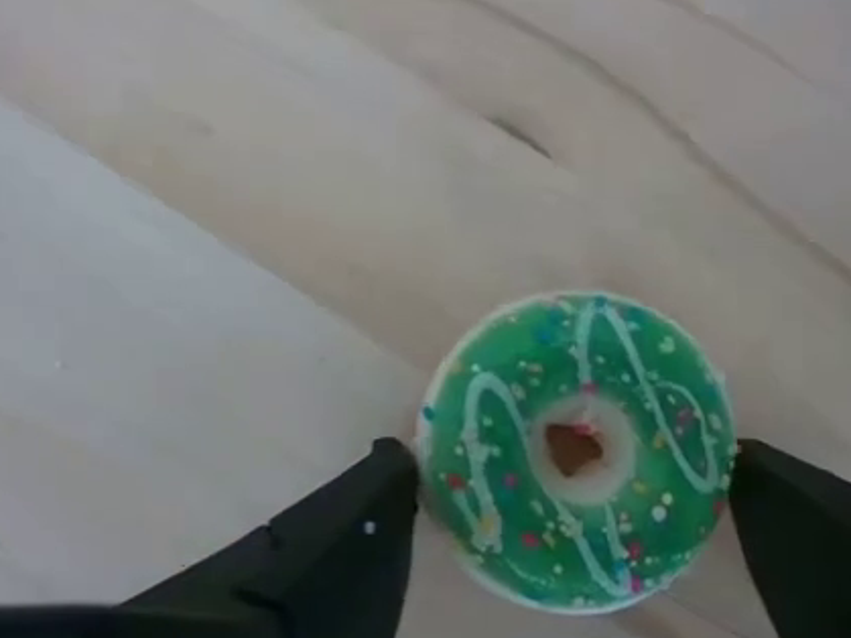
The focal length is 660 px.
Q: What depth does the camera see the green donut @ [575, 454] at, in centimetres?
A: ~9.8 cm
